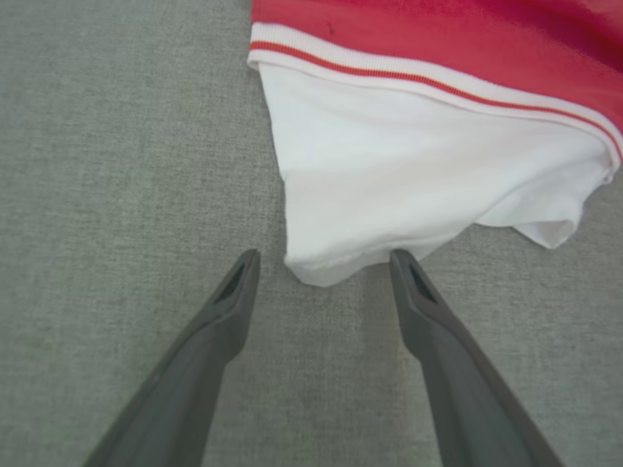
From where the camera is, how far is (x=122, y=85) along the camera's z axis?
0.415ft

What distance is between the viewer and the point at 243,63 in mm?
135

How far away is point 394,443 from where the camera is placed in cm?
9.6

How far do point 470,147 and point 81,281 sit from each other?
0.448ft

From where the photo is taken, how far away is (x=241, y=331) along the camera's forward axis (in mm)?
84

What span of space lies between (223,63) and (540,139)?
0.126 metres

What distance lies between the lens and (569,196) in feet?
0.359

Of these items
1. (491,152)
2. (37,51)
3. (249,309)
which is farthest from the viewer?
(37,51)

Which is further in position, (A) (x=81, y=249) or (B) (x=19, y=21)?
(B) (x=19, y=21)

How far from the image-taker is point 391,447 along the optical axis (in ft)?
0.316

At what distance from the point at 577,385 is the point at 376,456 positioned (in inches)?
2.81

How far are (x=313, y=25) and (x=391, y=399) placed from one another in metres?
0.137

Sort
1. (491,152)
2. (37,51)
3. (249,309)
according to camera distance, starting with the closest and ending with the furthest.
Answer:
(249,309) < (491,152) < (37,51)

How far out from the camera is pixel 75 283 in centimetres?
10.1

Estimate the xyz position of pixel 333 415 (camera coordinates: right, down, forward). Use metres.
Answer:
(0.007, 0.053, 0.097)

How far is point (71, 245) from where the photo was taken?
0.343ft

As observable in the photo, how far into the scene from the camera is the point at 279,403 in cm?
9.7

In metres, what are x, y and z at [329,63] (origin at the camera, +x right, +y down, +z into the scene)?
(0.007, -0.066, 0.125)

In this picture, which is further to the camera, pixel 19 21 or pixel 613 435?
pixel 19 21

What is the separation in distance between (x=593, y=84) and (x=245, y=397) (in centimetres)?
18.5

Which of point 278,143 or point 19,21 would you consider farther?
point 19,21

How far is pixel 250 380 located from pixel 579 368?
0.108m

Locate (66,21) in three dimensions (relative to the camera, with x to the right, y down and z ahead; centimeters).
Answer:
(-10.9, -9.4, 14.1)
